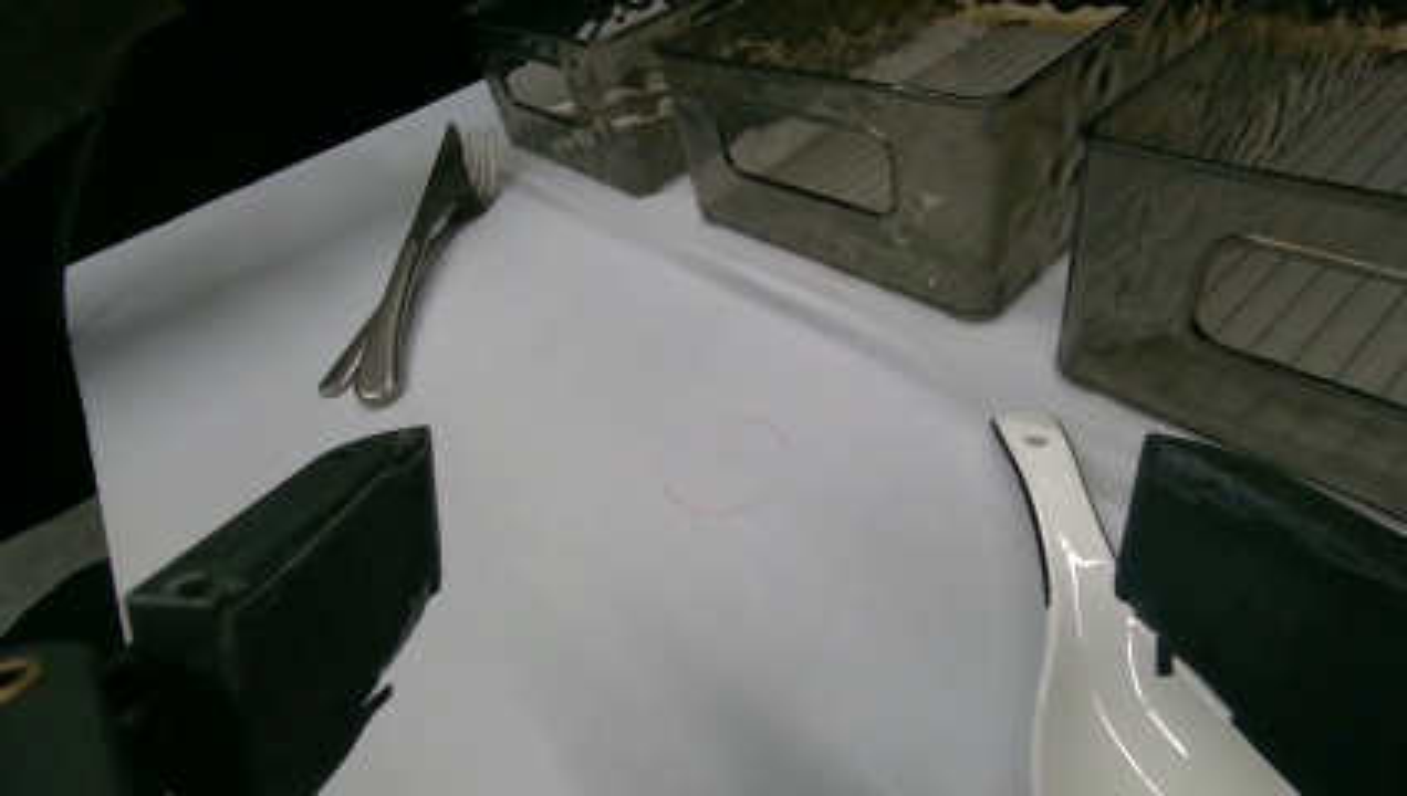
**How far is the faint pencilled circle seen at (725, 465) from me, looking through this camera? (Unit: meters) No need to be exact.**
It's 0.22 m away.

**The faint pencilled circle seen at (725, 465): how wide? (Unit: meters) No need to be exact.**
0.04 m, roughly.

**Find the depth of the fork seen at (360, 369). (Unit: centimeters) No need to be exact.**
30 cm or so.

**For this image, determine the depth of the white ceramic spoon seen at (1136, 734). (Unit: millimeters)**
143 mm from the camera.

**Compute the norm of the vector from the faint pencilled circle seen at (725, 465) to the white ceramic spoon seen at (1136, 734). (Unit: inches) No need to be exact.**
That's roughly 5 in.

